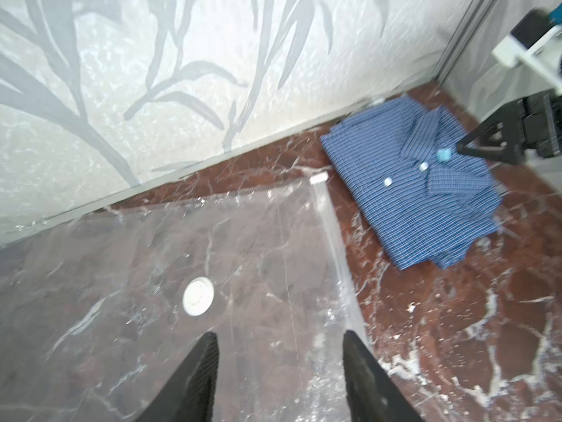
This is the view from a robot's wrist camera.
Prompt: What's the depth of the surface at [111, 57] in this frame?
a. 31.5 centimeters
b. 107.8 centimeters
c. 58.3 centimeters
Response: a.

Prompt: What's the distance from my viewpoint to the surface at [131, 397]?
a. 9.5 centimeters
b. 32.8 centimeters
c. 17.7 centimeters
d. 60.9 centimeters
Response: b.

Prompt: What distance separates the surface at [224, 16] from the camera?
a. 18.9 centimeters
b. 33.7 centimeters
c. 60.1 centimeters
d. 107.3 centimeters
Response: b.

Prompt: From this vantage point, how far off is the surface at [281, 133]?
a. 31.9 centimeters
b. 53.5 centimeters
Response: b.

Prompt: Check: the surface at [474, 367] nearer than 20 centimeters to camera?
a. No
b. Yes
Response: a.

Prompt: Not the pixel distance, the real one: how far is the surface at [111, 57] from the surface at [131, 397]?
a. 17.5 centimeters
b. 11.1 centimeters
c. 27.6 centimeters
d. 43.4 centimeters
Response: d.

